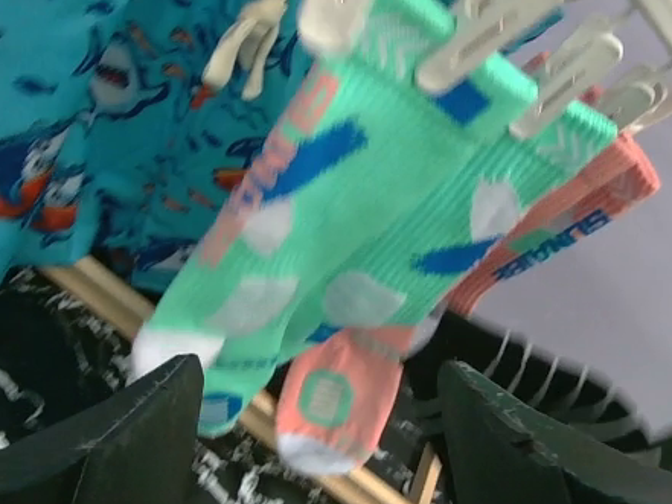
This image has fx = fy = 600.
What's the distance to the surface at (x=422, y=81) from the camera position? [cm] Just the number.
21.9
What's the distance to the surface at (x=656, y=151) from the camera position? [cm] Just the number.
53.6
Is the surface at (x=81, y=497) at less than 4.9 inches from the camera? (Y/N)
Y.
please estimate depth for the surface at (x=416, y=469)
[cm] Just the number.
61.9
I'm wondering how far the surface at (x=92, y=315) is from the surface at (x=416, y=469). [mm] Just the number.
364
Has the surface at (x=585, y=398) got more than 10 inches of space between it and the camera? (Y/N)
N.
